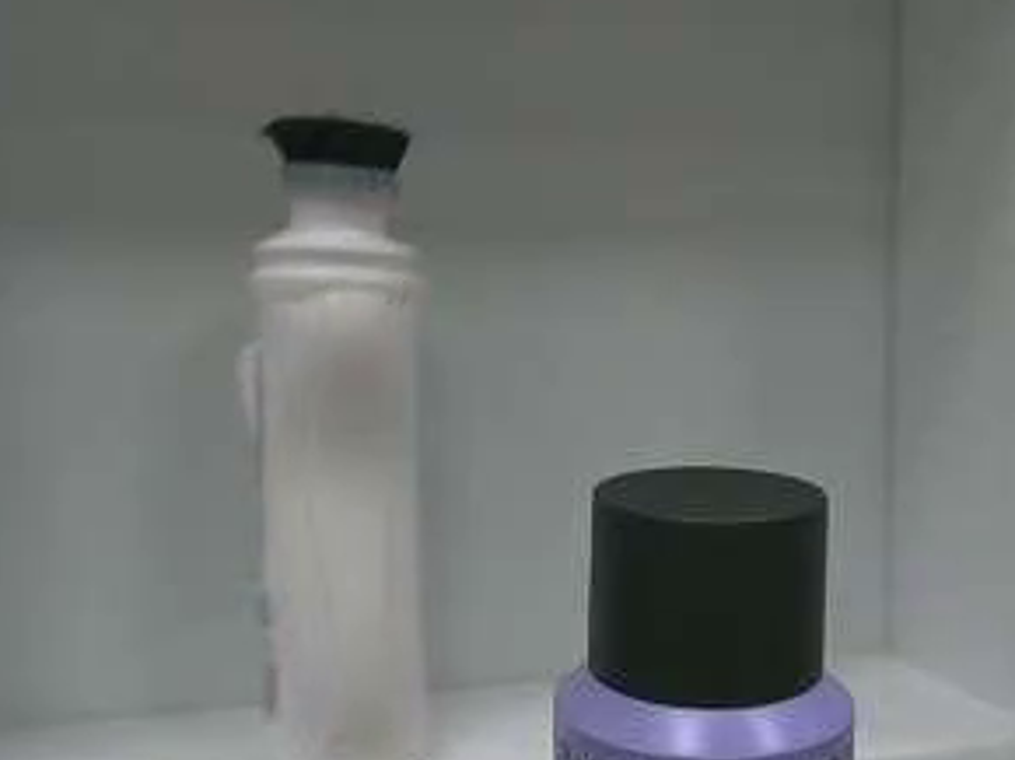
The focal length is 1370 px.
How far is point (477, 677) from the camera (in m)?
0.389
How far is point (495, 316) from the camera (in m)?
0.377
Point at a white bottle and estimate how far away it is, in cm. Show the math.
Location: (341, 478)
Opposite edges: (257, 452), (418, 450)
Size in the image = √((418 − 257)² + (452 − 450)²) = 161 px
True size ≈ 3.5 cm
Depth = focal length × true size / size in the image = 1370 × 3.5 / 161 = 29.8 cm
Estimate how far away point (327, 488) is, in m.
0.294
